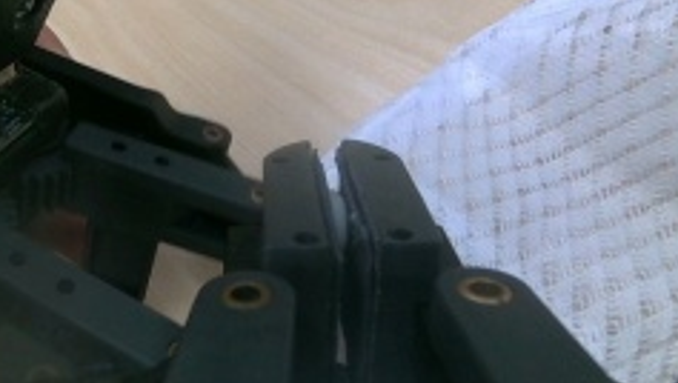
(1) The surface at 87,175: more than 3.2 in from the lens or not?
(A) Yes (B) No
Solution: (A) Yes
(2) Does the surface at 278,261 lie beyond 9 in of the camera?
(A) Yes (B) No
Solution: (B) No
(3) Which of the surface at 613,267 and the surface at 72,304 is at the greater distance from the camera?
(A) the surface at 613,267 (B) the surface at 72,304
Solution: (A) the surface at 613,267
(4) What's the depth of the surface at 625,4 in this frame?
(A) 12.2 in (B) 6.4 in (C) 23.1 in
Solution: (B) 6.4 in
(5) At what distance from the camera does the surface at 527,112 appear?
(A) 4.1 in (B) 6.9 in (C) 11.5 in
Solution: (B) 6.9 in
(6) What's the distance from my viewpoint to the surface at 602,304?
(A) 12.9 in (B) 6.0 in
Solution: (B) 6.0 in
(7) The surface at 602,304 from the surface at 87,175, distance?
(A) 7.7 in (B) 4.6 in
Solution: (B) 4.6 in
